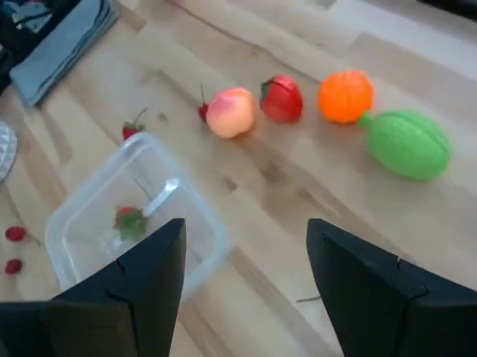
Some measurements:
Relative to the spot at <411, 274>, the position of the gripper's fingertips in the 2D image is higher.
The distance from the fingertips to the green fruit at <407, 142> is 21.1 cm.
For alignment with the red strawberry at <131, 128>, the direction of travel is left.
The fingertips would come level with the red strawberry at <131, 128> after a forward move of 34.8 cm.
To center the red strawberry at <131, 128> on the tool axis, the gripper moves 14.0 cm left and 3.7 cm down.
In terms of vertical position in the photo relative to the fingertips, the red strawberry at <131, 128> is further up.
